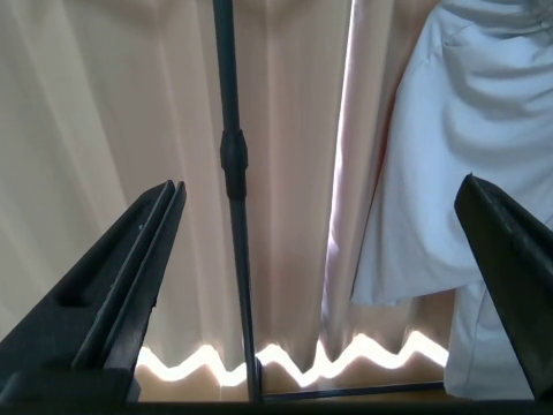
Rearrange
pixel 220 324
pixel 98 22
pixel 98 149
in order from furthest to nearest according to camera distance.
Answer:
1. pixel 220 324
2. pixel 98 149
3. pixel 98 22

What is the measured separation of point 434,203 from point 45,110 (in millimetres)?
685

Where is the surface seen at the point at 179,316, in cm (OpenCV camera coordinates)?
(-27.0, 30.4, 105.6)

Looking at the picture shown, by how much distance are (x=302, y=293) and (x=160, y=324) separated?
0.407 metres

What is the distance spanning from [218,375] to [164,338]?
215 mm

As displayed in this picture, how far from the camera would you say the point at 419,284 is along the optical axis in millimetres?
687

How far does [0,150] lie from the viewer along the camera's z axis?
0.704 meters

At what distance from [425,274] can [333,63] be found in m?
0.395

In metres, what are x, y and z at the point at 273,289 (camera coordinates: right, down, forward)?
(-0.007, 0.219, 1.001)

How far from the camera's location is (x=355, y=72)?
574mm

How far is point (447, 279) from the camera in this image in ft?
2.056

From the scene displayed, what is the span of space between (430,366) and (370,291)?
0.422 metres

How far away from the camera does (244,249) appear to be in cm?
56.7

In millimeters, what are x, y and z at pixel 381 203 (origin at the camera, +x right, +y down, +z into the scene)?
(207, -8, 731)

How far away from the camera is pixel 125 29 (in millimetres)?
557

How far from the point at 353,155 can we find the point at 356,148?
0.052ft

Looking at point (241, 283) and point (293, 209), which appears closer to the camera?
point (241, 283)

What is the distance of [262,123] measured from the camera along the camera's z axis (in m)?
0.692

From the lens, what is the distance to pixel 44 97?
65.1 centimetres

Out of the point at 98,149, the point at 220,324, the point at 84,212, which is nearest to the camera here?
the point at 98,149

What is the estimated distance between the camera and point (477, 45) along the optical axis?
0.483 metres

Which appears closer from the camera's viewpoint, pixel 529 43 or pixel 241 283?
pixel 529 43

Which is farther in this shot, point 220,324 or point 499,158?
point 220,324
